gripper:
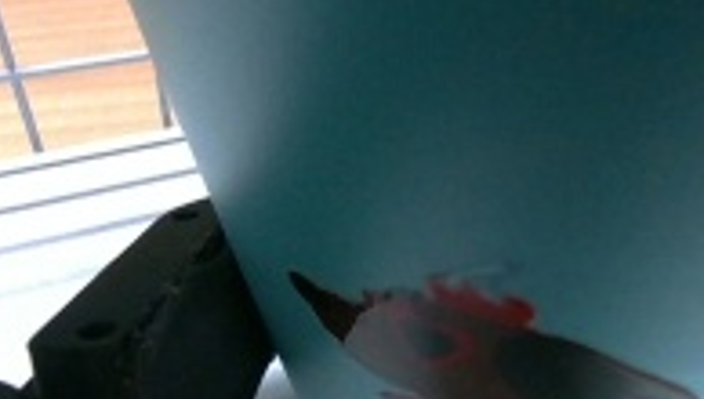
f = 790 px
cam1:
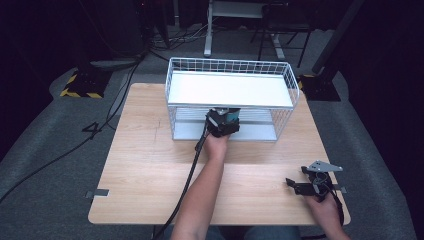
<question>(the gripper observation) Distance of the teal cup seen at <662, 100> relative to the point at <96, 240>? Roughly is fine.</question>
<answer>6 inches.</answer>
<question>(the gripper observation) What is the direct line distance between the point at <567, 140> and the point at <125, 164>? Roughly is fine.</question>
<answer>6 inches.</answer>
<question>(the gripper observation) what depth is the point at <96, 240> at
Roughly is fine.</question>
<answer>7 inches.</answer>
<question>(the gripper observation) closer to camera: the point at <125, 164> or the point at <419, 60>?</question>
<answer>The point at <419, 60>.</answer>
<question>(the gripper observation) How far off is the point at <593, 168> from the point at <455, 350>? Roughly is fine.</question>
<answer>1 inch.</answer>
